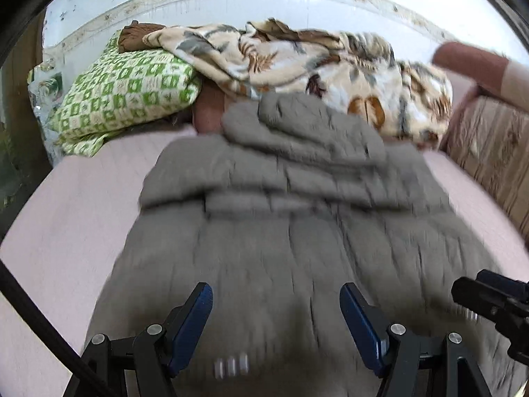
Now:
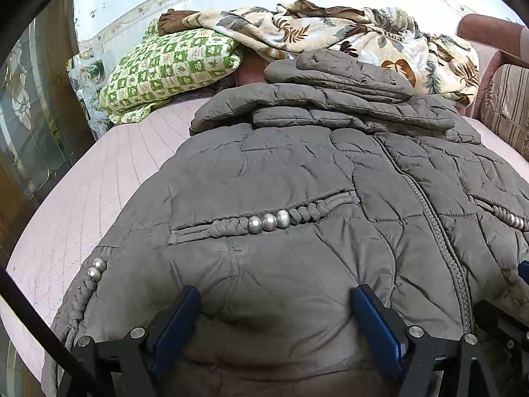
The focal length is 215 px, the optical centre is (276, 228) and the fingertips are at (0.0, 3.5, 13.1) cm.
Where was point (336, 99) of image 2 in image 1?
[298, 185]
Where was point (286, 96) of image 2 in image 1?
[242, 180]
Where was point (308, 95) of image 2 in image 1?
[267, 180]
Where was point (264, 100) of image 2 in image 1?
[217, 184]
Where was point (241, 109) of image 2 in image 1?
[191, 193]
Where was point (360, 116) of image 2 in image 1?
[324, 201]
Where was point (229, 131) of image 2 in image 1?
[180, 218]
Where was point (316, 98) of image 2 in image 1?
[276, 185]
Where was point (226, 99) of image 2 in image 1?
[175, 177]
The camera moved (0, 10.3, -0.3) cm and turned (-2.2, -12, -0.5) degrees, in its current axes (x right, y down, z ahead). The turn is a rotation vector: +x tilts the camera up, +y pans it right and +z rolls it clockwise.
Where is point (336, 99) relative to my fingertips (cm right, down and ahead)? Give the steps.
Match in image 1: (298, 185)
Lens distortion: too large to triangulate
Estimated depth ≈ 22.0 cm
Right of the camera ≈ 7.2 cm
Down from the camera ≈ -15.7 cm
From the fingertips = (right, down, depth) - fingertips = (7.2, -15.7, 22.0) - (0.0, 3.5, 13.1) = (7.2, -19.2, 8.9) cm
Between the fingers? no
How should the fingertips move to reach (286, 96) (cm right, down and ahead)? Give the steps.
Match in image 1: (242, 180)
Lens distortion: too large to triangulate
Estimated depth ≈ 22.9 cm
Right of the camera ≈ 1.2 cm
Down from the camera ≈ -16.3 cm
From the fingertips = (right, down, depth) - fingertips = (1.2, -16.3, 22.9) - (0.0, 3.5, 13.1) = (1.2, -19.8, 9.8) cm
Between the fingers? no
